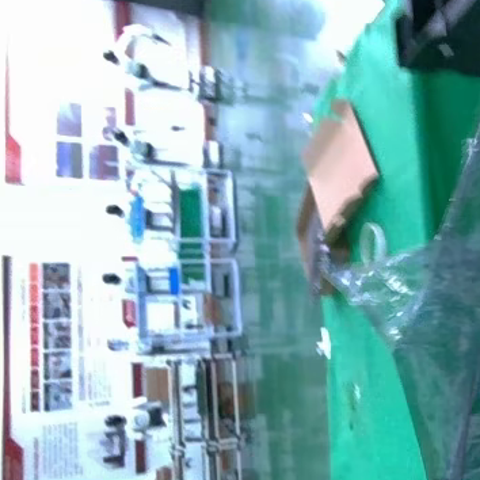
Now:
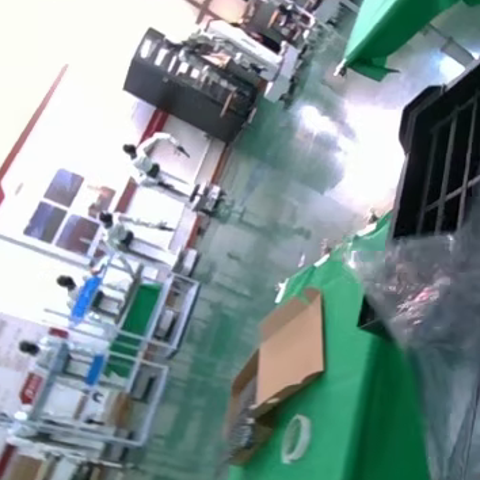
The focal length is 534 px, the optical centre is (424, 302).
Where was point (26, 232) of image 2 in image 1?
[58, 175]
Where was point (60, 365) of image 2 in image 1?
[143, 286]
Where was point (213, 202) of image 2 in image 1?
[213, 86]
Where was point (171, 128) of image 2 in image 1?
[138, 17]
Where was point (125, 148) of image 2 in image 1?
[106, 56]
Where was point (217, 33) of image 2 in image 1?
out of view
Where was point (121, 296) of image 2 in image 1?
[167, 208]
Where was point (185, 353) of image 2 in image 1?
[245, 242]
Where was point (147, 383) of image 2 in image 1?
[223, 280]
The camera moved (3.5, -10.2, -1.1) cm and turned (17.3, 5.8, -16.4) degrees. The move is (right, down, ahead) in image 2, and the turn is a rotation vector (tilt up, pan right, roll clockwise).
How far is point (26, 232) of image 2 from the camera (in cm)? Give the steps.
Same point in image 1: (58, 175)
Lens distortion: too large to triangulate
Depth by eye ~ 643.4 cm
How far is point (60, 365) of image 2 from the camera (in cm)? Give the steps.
Same point in image 1: (143, 286)
Lens distortion: too large to triangulate
Depth by eye ~ 571.2 cm
